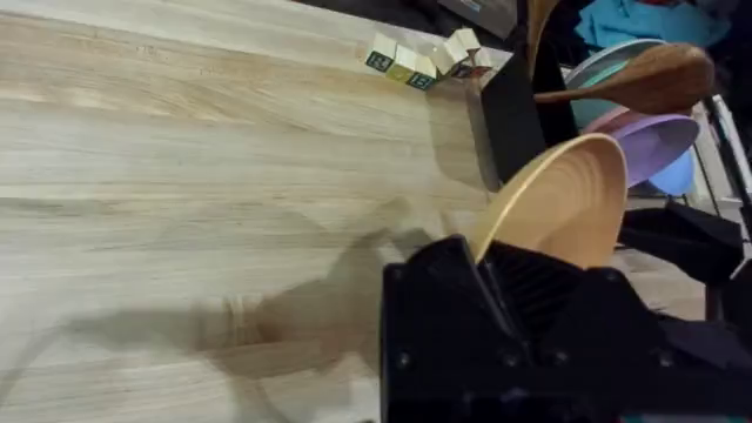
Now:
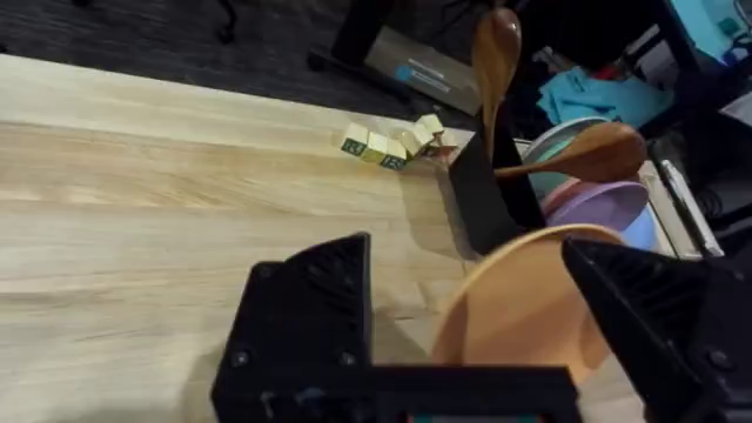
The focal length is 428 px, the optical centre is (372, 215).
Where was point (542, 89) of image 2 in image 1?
[582, 13]
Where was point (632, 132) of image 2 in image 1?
[702, 55]
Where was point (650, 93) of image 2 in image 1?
[701, 22]
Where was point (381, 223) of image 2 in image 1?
[403, 147]
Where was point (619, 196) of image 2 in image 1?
[666, 131]
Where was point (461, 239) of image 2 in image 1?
[487, 168]
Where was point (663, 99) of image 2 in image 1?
[715, 30]
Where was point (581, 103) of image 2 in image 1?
[623, 31]
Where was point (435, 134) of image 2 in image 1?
[469, 52]
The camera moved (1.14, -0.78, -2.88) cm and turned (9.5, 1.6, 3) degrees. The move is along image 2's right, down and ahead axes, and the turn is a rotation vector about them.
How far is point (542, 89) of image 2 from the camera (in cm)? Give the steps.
In image 1: (582, 13)
Lens distortion: small
With the camera's turn undone = (582, 13) rotated by (-9.5, -1.6, -3) degrees = (547, 87)
Disparity in x = 547 − 542 = 5 px, too small to triangulate
Depth ≈ 201.5 cm
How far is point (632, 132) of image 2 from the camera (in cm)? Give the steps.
In image 1: (702, 55)
Lens distortion: small
With the camera's turn undone = (702, 55) rotated by (-9.5, -1.6, -3) degrees = (662, 119)
Disparity in x = 662 − 632 = 30 px
Pixels from centre = 662 − 372 = 290 px
Depth = (focal length × move right − pixels from centre × move ahead) / disparity = (428 × 1.14 − 290 × (-2.88)) / 30 = (487.92 − (-835.2)) / 30 = 1323.12 / 30 = 44.1 cm
